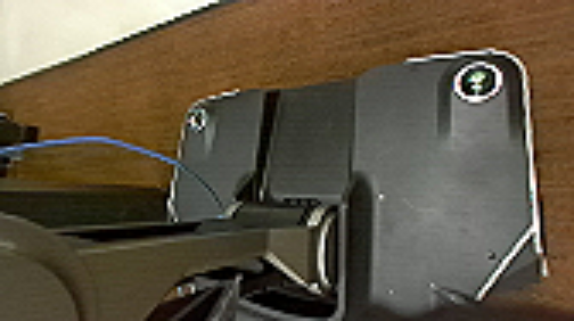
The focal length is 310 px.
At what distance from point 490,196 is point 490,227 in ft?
0.13

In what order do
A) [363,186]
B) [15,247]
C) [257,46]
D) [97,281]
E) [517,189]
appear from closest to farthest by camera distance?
[15,247] < [97,281] < [517,189] < [363,186] < [257,46]

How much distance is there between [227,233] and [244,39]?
2.688 ft

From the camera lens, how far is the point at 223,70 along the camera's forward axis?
100.9 centimetres

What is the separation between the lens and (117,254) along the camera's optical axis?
0.619 feet

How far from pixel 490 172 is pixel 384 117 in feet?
0.53

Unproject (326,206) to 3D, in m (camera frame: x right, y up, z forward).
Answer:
(0.056, -0.066, 0.438)

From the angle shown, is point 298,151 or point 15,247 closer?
point 15,247

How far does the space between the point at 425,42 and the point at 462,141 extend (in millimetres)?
311

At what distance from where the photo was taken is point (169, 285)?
0.22 m

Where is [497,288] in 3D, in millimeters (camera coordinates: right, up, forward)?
(255, -156, 374)

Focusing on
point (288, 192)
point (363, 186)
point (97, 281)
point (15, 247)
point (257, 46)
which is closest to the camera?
point (15, 247)

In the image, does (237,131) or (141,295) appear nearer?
(141,295)

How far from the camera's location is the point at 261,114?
2.029ft

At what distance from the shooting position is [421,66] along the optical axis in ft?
1.54

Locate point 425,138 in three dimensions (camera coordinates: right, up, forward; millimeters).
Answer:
(201, 32, 448)

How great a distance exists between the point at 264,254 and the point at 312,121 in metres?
0.33

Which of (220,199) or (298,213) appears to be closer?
(298,213)

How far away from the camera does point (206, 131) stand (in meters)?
0.68

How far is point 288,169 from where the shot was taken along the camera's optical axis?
591mm

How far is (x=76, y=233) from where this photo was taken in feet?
0.79

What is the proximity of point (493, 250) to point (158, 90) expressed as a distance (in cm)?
113.2

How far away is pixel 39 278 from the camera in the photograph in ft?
0.47
